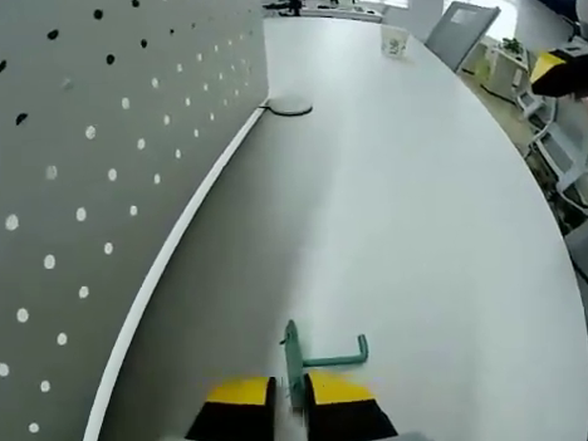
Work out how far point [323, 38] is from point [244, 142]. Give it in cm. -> ~66.4 centimetres
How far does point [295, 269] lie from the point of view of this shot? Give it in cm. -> Roughly 15.8 centimetres from the viewpoint.
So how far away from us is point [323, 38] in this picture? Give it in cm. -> Depth: 67.9 centimetres.
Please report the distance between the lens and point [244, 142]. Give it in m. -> It's 0.253 metres away.
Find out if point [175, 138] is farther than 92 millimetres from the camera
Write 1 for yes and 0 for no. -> 1
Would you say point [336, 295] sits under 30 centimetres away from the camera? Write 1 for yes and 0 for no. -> 1
